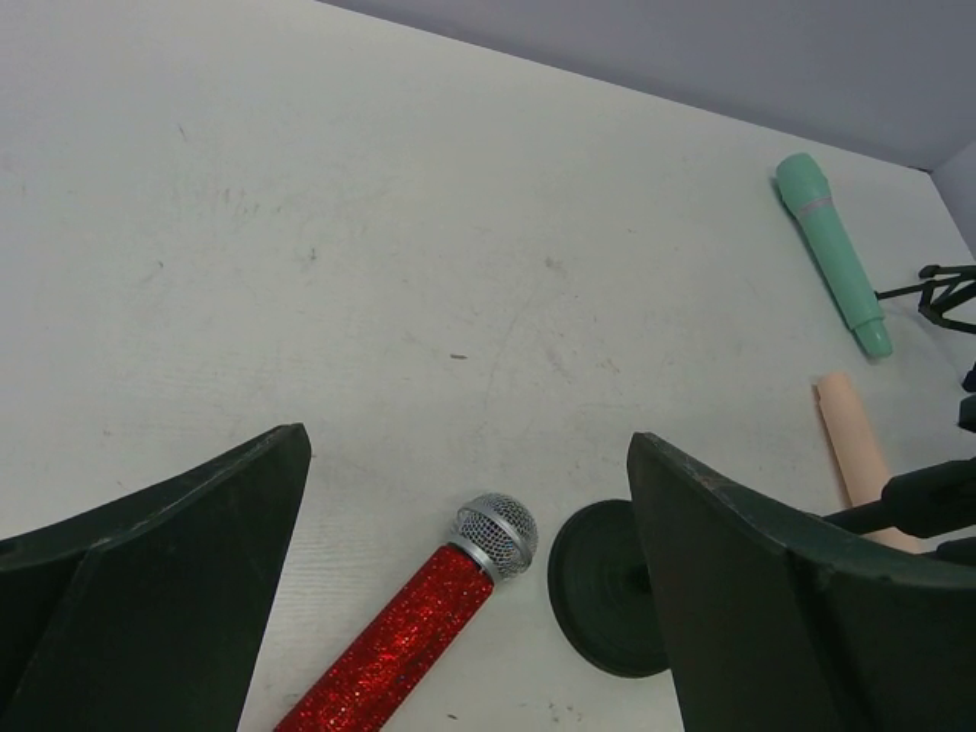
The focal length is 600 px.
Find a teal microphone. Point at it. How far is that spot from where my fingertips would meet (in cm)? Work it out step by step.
Where the fingertips would meet: at (464, 442), depth ≈ 14.9 cm
Teal microphone: at (801, 182), depth ≈ 63.1 cm
Forward = object depth - fingertip depth = 63.1 - 14.9 = 48.2 cm
Right of the fingertips ≈ 34.1 cm
Down from the fingertips ≈ -21.9 cm
Straight-line distance = √(forward² + right² + down²) = √(48.2² + 34.1² + (-21.9)²) = 63.0 cm
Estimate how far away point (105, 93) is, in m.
0.420
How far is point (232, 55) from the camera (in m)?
0.476
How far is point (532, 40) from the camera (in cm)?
60.6
